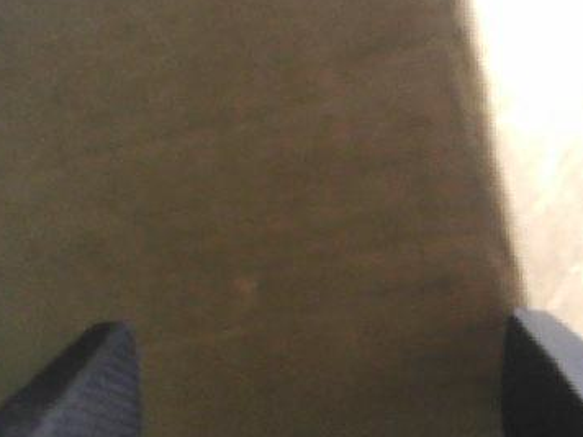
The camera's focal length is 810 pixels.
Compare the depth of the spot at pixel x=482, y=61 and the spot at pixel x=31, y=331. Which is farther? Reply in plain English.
The spot at pixel x=31, y=331, by depth.
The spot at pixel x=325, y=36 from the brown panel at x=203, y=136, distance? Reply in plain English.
My estimate is 2.4 cm.
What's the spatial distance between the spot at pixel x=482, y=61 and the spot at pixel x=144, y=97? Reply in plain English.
4.9 cm or so.
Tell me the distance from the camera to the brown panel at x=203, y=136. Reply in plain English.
Estimated at 12.0 cm.
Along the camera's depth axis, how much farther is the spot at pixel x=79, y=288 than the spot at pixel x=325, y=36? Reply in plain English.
Around 2.1 cm deeper.
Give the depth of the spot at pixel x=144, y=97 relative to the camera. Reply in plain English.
Roughly 12.0 cm.
